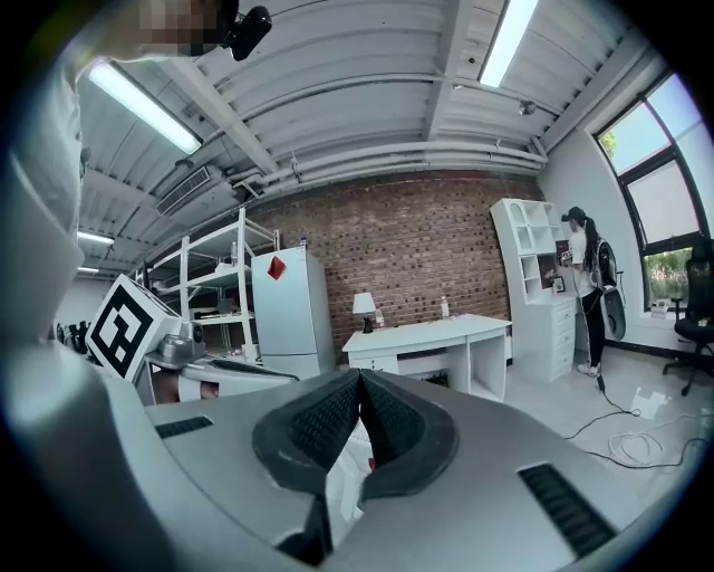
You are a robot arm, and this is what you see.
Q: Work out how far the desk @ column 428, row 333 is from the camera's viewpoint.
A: Roughly 1.21 m.
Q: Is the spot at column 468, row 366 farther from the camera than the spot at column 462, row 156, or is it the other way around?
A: The spot at column 462, row 156.
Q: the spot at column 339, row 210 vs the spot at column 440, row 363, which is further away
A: The spot at column 339, row 210.
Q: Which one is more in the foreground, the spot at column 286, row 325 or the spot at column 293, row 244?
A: The spot at column 286, row 325.
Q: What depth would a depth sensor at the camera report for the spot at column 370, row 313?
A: Roughly 1.54 m.
